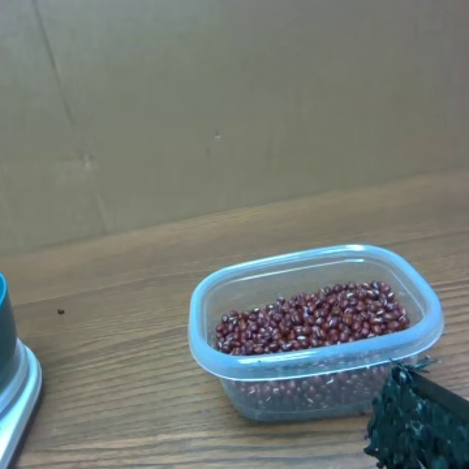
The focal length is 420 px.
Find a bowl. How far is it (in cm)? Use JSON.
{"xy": [309, 383], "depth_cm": 25.4}
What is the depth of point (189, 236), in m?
0.578
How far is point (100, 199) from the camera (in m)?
0.628
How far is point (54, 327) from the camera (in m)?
0.457
